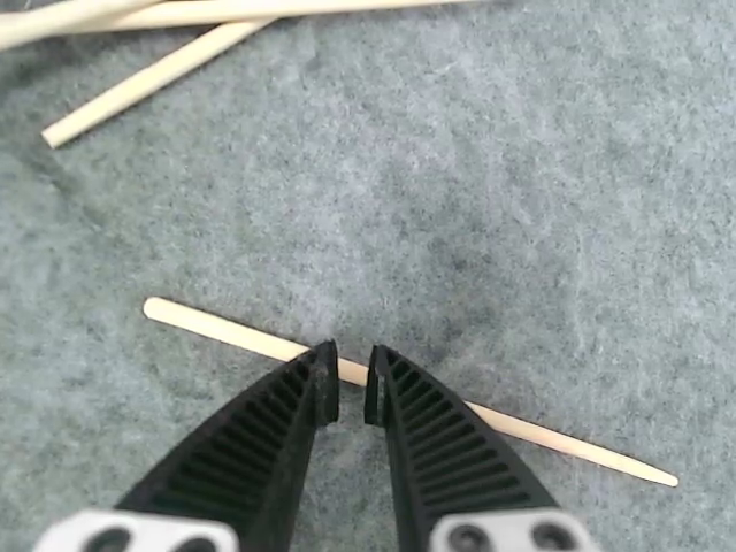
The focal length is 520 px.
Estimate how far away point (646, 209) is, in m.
0.205
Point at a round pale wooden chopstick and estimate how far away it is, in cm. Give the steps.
Pixel: (223, 37)
Edges: (46, 140), (252, 21)
Span in pixels = √((252 − 46)² + (140 − 21)²) = 238 px
True span ≈ 6.4 cm
Depth = focal length × true span / span in pixels = 520 × 6.4 / 238 = 14.0 cm
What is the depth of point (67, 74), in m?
0.133
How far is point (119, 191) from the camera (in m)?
0.134
